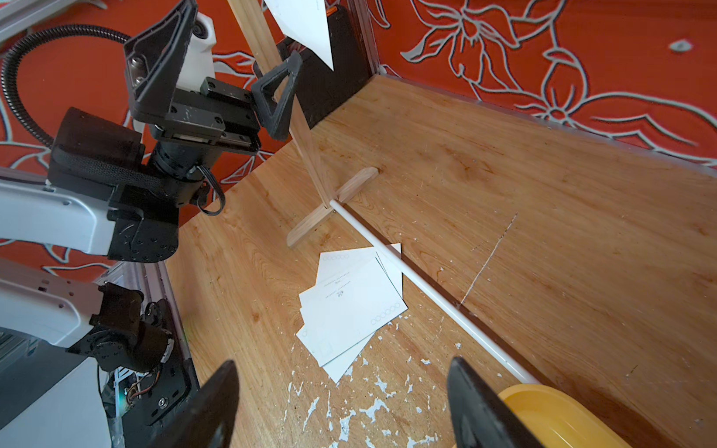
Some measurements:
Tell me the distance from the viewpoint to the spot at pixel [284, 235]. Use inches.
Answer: It's 22.6 inches away.
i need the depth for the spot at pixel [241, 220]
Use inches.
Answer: Roughly 25.0 inches from the viewpoint.
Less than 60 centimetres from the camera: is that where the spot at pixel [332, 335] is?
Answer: Yes.
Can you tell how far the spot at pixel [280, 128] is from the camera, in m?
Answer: It's about 0.303 metres away.
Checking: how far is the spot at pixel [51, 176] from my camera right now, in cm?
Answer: About 25.5 centimetres.
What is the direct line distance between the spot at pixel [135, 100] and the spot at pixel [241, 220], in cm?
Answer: The distance is about 44.7 centimetres.
